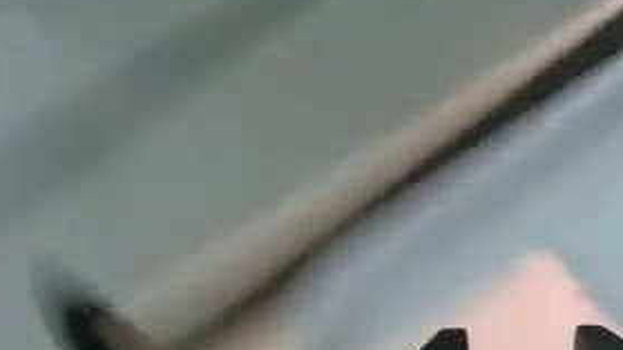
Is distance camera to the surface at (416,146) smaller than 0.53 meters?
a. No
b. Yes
b. Yes

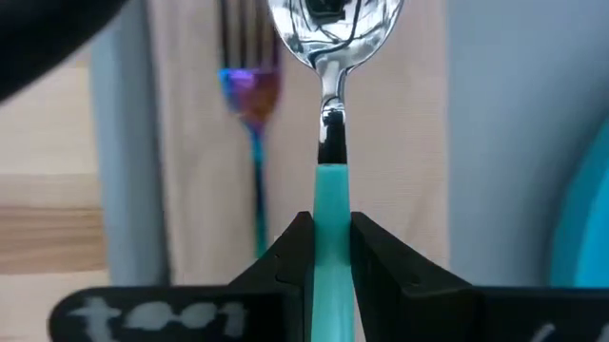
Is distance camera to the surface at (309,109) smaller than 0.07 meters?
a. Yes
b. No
b. No

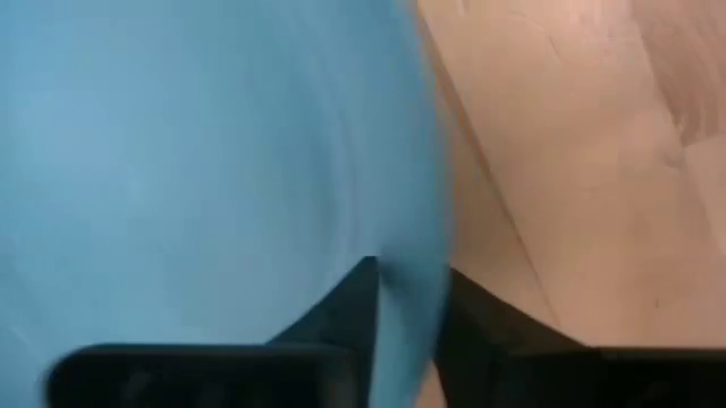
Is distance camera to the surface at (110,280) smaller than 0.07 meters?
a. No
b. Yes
a. No

